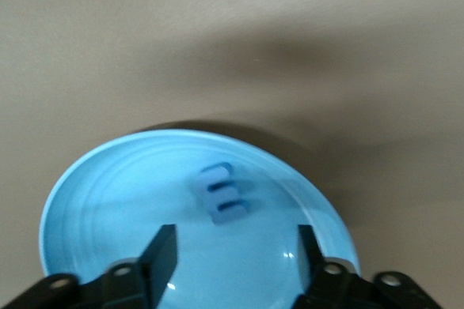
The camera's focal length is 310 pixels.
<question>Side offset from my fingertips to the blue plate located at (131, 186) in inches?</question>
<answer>2.7 in left</answer>
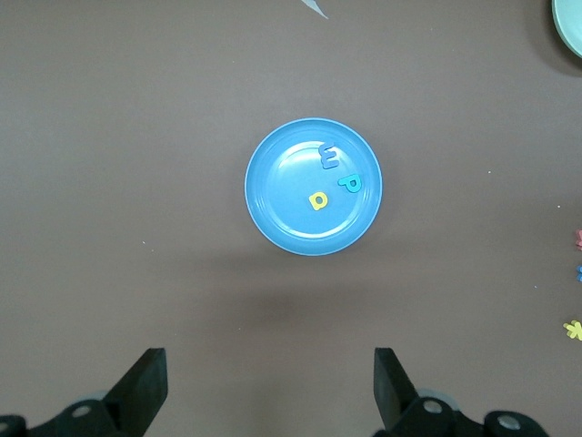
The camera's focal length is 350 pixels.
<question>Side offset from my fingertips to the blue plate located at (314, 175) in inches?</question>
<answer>1.6 in right</answer>
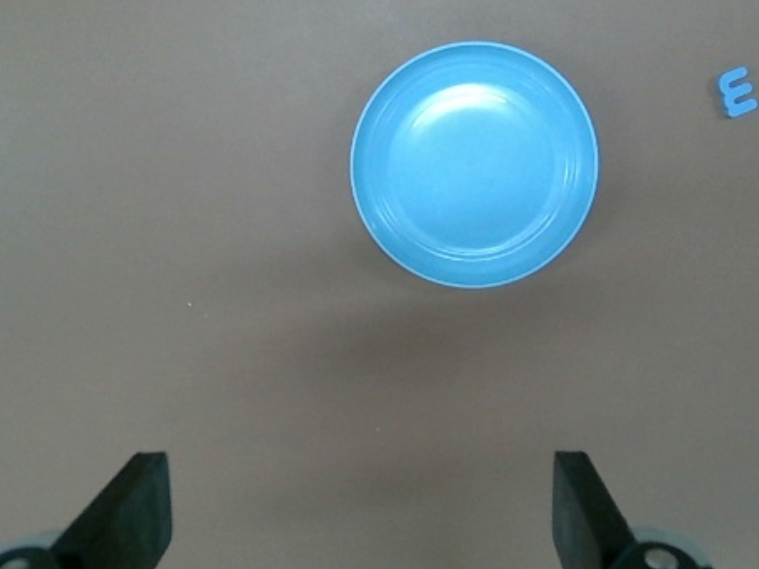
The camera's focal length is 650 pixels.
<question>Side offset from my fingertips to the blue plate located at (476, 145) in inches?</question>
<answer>2.7 in right</answer>
